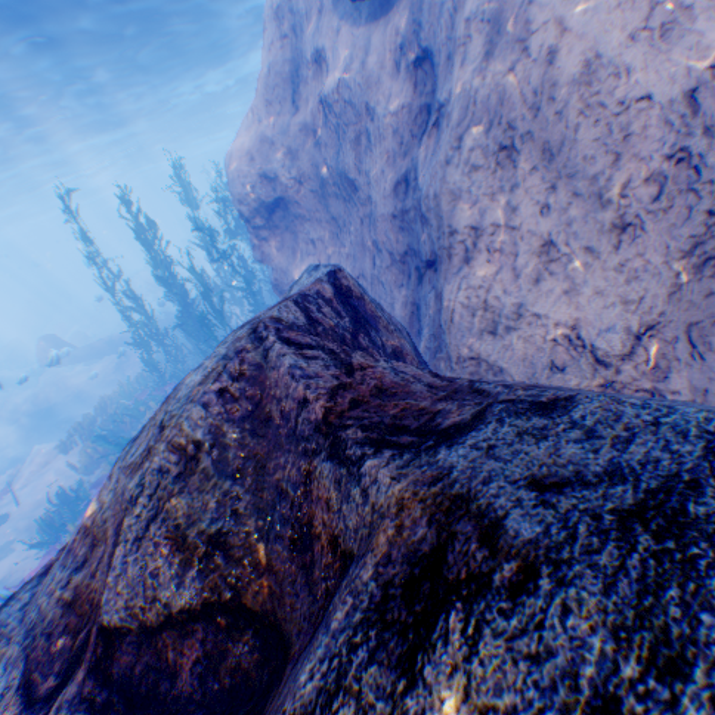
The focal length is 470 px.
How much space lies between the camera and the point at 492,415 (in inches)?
86.9

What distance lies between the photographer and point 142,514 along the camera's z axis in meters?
2.38

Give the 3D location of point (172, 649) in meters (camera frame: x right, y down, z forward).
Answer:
(-0.90, 1.41, 2.29)

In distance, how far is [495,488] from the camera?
5.22 feet

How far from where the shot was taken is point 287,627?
85.6 inches

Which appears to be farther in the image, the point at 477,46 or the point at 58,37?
the point at 58,37

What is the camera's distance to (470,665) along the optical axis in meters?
1.10

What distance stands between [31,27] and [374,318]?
16.1 meters

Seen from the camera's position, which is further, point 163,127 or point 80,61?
point 163,127

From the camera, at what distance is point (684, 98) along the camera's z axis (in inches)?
164

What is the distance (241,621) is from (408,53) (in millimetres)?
7325

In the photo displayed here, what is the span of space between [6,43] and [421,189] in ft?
49.8

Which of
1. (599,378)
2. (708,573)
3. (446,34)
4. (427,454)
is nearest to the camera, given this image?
(708,573)

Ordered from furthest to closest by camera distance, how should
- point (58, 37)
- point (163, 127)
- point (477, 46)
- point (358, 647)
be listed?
point (163, 127)
point (58, 37)
point (477, 46)
point (358, 647)

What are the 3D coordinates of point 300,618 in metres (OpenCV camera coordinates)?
(-0.25, 1.14, 2.09)

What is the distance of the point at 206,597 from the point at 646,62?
17.7 ft

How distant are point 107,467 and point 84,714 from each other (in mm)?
13922

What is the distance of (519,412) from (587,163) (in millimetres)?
3494

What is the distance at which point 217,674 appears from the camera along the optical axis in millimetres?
2278

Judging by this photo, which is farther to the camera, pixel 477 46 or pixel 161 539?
pixel 477 46

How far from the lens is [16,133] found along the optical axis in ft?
72.1

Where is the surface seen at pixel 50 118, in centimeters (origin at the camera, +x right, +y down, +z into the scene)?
(-1465, -1141, 2199)

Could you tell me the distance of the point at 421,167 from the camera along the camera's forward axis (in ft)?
21.3
